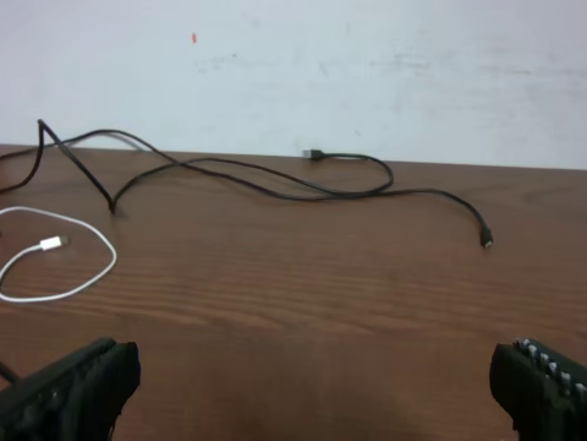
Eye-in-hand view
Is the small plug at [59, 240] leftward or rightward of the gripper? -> left
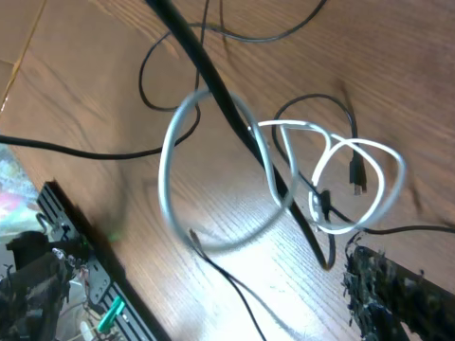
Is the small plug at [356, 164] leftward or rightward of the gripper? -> right
